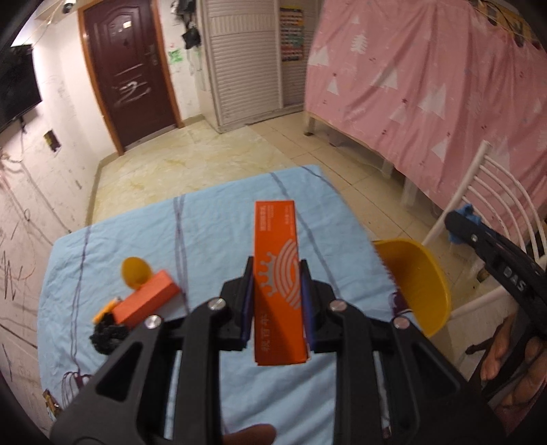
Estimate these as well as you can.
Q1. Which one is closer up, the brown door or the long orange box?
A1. long orange box

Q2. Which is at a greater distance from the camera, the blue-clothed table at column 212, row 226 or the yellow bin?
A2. yellow bin

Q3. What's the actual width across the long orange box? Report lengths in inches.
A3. 0.9

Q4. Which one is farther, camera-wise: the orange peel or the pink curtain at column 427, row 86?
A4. pink curtain

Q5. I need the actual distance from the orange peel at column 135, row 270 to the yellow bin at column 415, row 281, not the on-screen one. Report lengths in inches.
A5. 20.7

